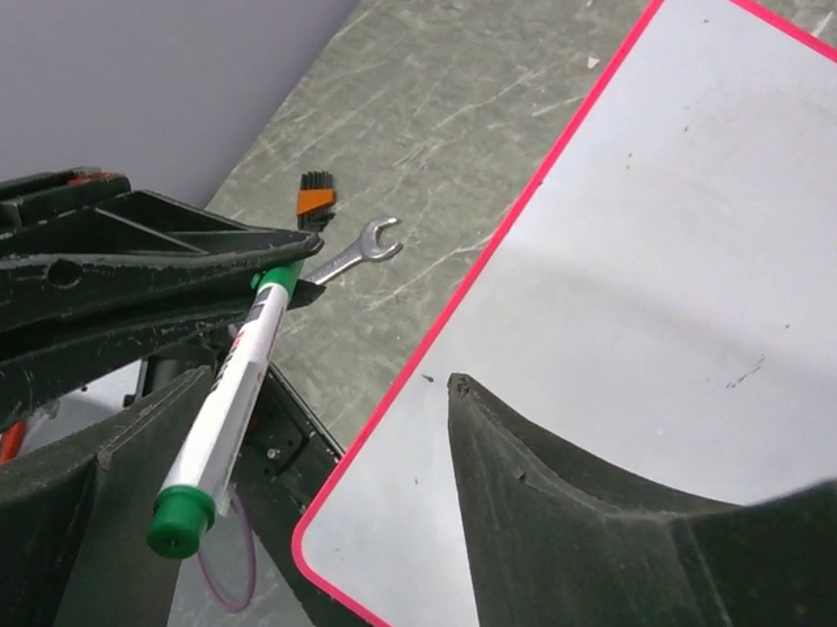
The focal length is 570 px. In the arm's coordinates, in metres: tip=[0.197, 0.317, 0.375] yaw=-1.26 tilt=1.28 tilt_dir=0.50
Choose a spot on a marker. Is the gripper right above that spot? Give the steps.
Marker: at (190, 498)
Going straight down, the gripper lands at: (593, 474)
Gap right in the picture ≈ 0.005 m, after correcting for the viewing angle (in raw pixels, the point is left of the landing spot)
Gap up in the picture ≈ -0.030 m
Picture right, in the arm's axes = (cos(yaw), sin(yaw)) = (cos(-1.26), sin(-1.26)) = (0.306, -0.952)
Picture up, in the arm's axes = (-sin(yaw), cos(yaw)) = (0.952, 0.306)
Move = gap right × picture right + gap up × picture up = 0.005 × (0.306, -0.952) + (-0.030) × (0.952, 0.306) = (-0.027, -0.014) m
Goal = tip + move = (0.197, 0.317) + (-0.027, -0.014) = (0.170, 0.303) m
Distance to move = √((-0.027)² + (-0.014)²) = 0.030 m
Lined up (within 0.02 m)? 0.030 ≥ 0.02, so no
